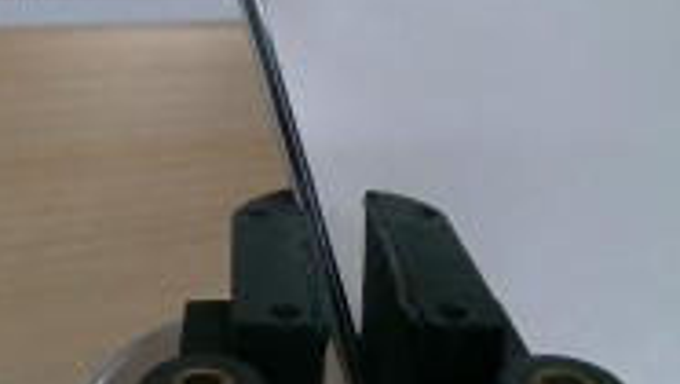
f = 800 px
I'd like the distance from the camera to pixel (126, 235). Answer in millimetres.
Depth: 189 millimetres.
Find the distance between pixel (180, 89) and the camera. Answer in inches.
I'd estimate 8.9 inches.
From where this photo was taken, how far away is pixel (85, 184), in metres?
It's roughly 0.195 metres from the lens.
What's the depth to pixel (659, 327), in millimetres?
It's roughly 144 millimetres from the lens.
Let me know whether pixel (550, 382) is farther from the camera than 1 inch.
Yes
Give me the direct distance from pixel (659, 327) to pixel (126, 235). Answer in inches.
4.6 inches or so.
